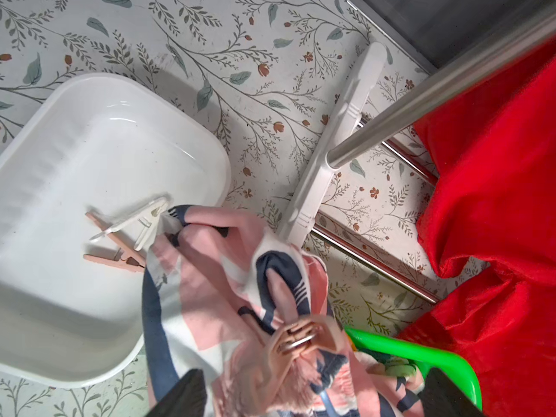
Ignoring sideways offset, the white tray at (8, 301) is ahead of the fingertips along the gripper's axis by 0.145 metres.
The depth of the white clothespin is 0.308 metres.
The side offset from the fingertips to the white tray works out to 0.283 metres left.
